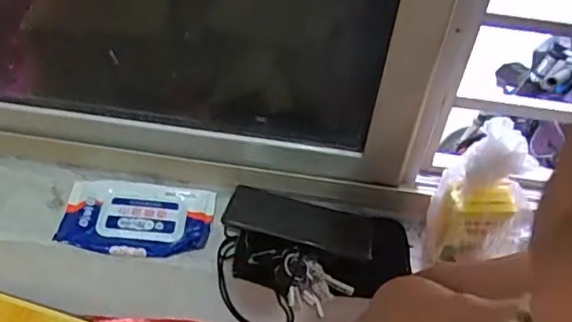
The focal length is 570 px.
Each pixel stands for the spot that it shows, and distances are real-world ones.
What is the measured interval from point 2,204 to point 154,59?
0.503 meters

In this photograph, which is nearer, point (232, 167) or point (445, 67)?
point (445, 67)

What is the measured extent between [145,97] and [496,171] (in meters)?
0.817

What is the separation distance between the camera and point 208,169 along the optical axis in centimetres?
67.9

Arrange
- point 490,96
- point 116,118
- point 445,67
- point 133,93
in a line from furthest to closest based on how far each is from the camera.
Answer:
point 490,96 → point 133,93 → point 116,118 → point 445,67

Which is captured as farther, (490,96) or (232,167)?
(490,96)

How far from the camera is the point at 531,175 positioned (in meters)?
0.574

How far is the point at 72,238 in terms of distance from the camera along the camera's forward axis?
0.625 metres

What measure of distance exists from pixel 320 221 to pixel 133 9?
579 mm

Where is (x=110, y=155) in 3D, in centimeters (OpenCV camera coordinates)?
(-21.1, -0.7, 68.4)

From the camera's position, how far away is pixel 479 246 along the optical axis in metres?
0.622

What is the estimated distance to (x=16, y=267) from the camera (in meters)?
0.685

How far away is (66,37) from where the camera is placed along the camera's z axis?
1.137 metres

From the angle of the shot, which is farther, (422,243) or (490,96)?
(490,96)

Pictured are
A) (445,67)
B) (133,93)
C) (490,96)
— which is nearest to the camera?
(445,67)

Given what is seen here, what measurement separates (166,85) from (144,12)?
0.563ft

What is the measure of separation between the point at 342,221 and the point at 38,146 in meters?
0.378

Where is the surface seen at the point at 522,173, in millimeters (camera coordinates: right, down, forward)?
(240, 12, 576)

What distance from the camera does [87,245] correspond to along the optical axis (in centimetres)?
63.0

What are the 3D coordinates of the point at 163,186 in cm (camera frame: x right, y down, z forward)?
(-15.0, 3.1, 69.7)

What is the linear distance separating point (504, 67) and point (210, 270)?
2280mm

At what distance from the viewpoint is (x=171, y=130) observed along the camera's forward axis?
2.158ft

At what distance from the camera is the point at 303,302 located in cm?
60.6
